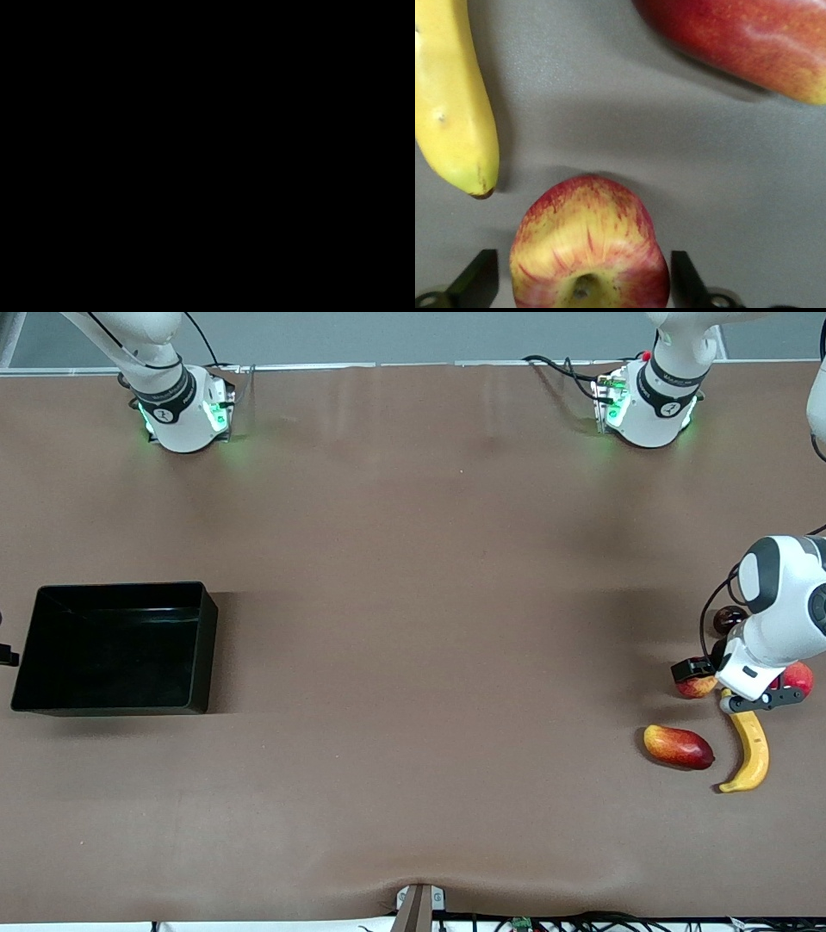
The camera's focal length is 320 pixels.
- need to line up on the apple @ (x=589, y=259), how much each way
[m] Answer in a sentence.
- Depth aside, aligning with the apple @ (x=589, y=259) needs a move of 0.005 meters right and 0.026 meters up.
